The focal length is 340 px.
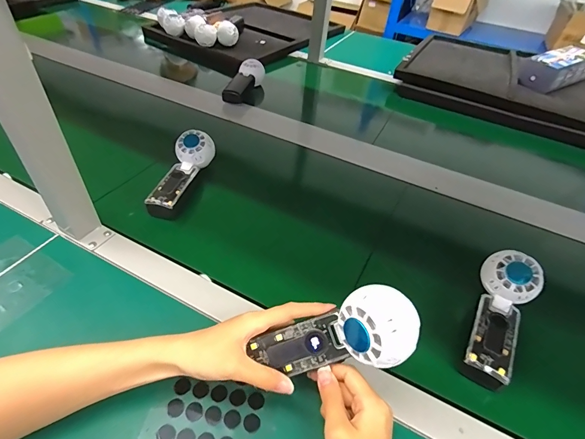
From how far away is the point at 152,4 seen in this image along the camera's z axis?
1388 mm

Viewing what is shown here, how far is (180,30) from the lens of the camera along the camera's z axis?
1.064 metres

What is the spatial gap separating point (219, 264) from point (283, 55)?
2.454 feet

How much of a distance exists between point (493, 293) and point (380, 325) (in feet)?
0.802

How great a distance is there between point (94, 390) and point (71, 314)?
139mm

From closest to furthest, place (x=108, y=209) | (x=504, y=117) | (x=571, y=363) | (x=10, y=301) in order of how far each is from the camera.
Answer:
(x=10, y=301), (x=571, y=363), (x=108, y=209), (x=504, y=117)

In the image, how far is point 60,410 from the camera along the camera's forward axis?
0.962ft

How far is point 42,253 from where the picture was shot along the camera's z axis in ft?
1.445

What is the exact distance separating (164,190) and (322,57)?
72.0cm

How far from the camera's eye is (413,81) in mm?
894

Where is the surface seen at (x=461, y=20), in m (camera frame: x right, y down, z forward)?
(1.131, -1.336, 2.345)

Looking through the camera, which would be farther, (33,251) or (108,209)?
(108,209)

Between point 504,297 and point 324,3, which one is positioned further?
point 324,3

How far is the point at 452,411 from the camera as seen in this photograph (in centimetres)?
34.8

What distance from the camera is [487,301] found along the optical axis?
1.409ft

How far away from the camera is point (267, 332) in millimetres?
326

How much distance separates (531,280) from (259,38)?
101.8cm

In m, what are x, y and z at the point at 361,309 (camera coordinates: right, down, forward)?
(0.054, 0.070, 0.272)

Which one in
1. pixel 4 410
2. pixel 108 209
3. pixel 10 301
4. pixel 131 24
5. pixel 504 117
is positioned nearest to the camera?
pixel 4 410

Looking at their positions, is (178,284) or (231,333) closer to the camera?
(231,333)

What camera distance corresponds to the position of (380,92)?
996 millimetres

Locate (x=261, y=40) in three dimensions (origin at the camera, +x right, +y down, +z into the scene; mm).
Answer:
(-98, -560, 1073)

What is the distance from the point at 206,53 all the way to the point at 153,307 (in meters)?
0.861
